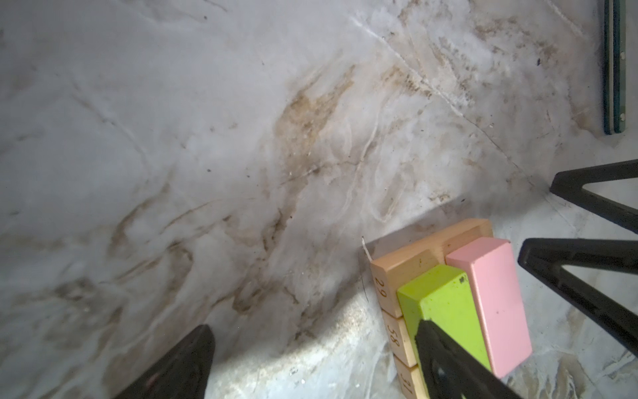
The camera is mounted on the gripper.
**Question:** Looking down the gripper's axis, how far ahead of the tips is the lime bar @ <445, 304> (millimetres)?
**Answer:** 10 mm

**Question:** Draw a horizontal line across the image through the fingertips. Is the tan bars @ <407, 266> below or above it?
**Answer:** Above

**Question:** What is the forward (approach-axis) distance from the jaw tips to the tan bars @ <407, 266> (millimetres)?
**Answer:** 26 mm

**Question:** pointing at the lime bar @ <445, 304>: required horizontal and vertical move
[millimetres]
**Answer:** 59 mm to the right, then 8 mm up

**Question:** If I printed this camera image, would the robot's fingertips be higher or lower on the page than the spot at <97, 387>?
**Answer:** Higher

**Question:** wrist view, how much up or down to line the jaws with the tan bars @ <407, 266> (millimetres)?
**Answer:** 14 mm up

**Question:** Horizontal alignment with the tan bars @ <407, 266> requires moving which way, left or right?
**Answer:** Right

